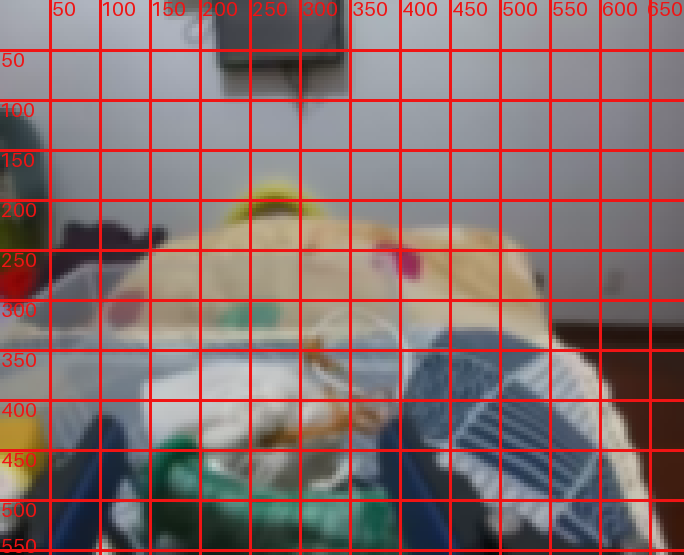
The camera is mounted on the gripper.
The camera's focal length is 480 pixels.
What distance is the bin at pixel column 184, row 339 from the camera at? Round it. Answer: 0.4 metres
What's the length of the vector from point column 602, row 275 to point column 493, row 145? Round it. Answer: 0.7 metres
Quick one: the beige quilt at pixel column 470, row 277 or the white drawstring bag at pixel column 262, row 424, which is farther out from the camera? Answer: the beige quilt
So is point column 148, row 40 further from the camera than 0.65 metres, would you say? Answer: yes
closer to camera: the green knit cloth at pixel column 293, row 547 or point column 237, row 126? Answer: the green knit cloth at pixel column 293, row 547
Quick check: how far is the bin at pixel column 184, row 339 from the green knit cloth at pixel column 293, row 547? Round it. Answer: 0.3 metres
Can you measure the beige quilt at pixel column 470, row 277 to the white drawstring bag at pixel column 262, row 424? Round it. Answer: 0.7 metres
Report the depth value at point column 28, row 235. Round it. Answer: 1.5 metres
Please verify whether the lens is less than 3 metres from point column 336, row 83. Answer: yes
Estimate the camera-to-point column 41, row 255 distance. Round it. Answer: 1.6 metres
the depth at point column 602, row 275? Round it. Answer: 1.6 metres
